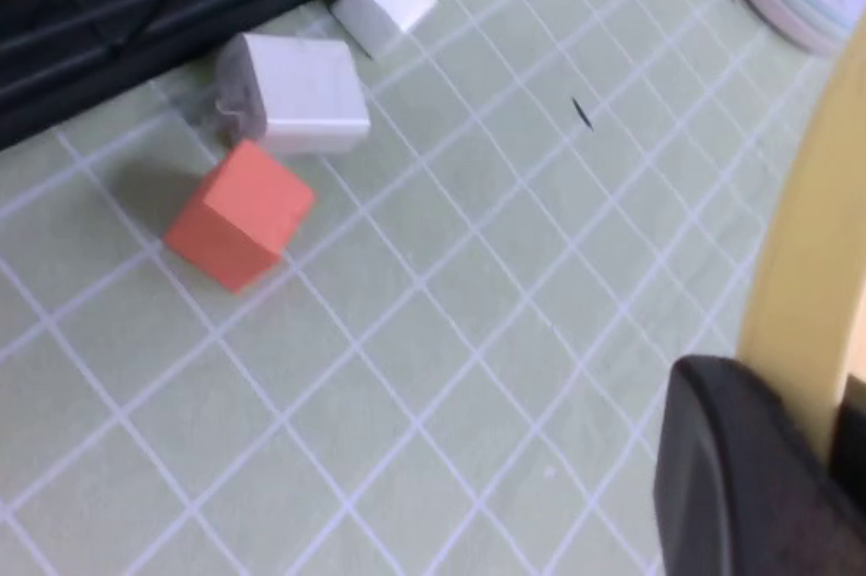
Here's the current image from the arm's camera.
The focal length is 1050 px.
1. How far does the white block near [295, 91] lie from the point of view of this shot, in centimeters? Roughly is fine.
It's roughly 42 cm from the lens.
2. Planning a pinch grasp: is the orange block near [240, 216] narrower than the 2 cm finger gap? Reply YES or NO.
NO
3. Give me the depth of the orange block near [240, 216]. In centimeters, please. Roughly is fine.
The camera is 37 cm from the orange block near [240, 216].
